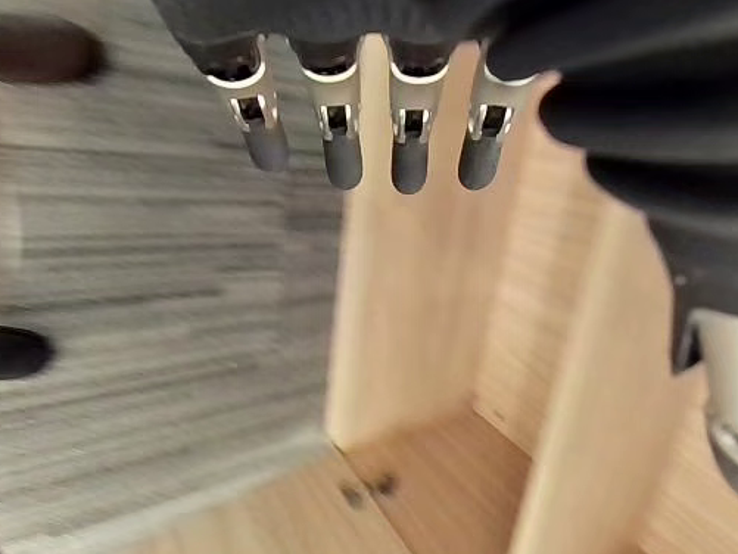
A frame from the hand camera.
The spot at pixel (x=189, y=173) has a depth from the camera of 632 millimeters.
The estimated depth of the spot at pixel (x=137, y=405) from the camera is 707 millimeters.
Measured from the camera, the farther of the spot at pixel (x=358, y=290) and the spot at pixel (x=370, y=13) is the spot at pixel (x=358, y=290).
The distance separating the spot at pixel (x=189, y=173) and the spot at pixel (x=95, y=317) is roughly 233 millimeters.
